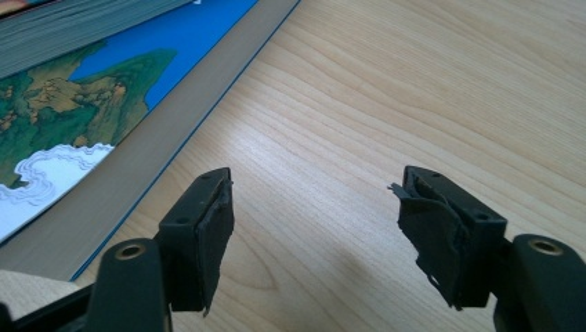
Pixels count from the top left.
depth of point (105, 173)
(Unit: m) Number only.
0.105
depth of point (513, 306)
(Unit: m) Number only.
0.060
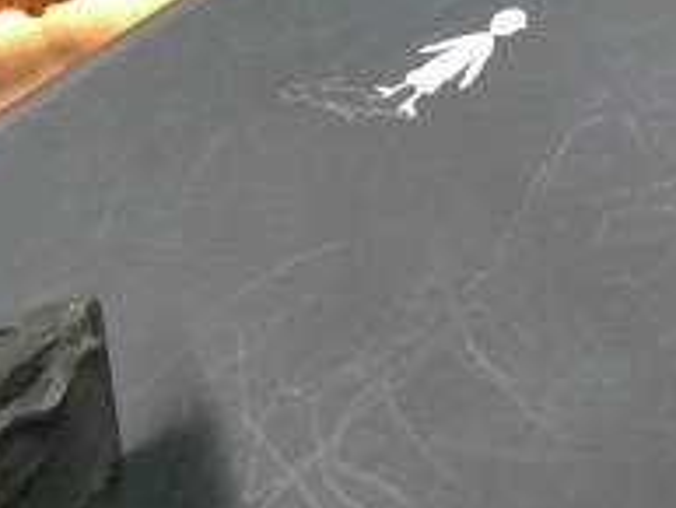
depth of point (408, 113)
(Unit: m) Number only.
0.128
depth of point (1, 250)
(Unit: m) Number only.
0.148
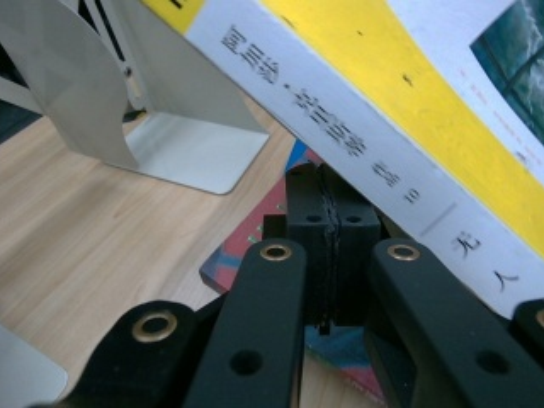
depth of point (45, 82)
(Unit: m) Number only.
0.268
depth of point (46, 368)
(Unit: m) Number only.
0.221
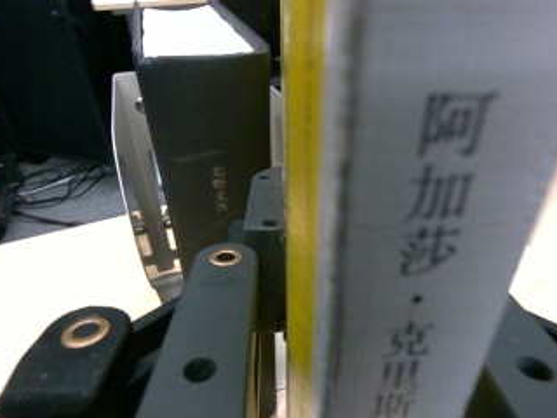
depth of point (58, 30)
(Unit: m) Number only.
1.349
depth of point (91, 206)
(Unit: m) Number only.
1.556
